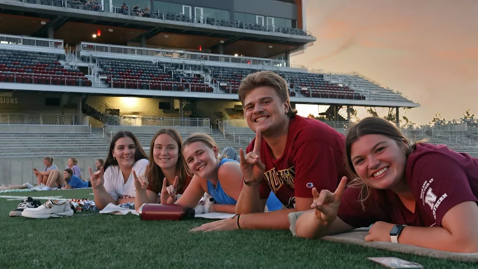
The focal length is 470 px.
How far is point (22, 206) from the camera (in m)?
5.754
